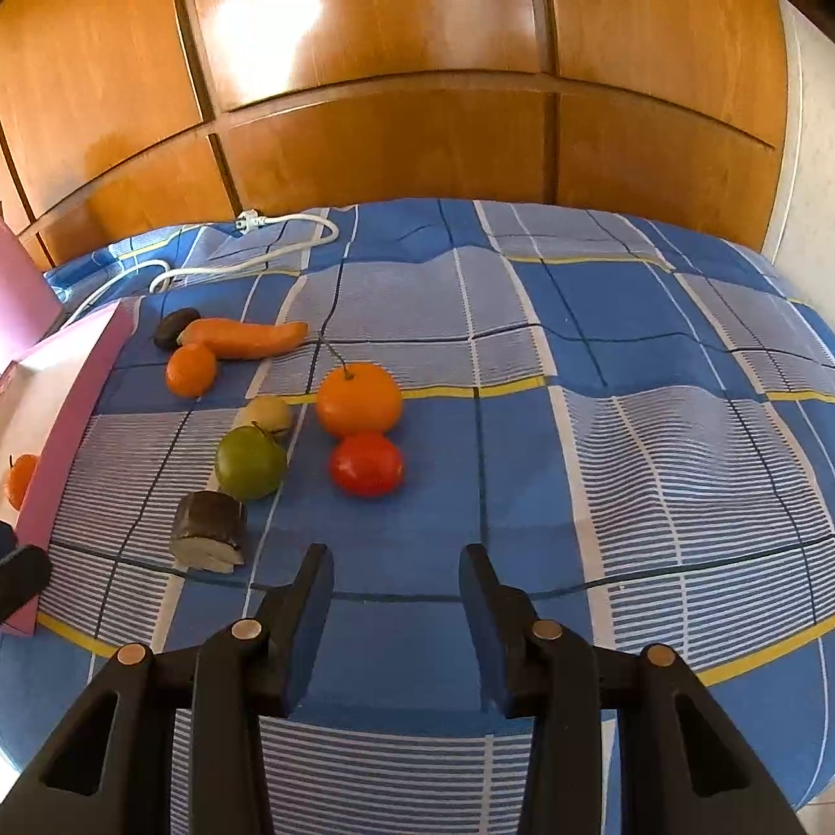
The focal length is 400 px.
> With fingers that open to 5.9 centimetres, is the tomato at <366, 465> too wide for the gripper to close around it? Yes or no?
no
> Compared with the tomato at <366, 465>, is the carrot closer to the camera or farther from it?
farther
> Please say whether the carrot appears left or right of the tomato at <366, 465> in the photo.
left
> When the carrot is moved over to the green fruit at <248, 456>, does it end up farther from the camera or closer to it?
closer
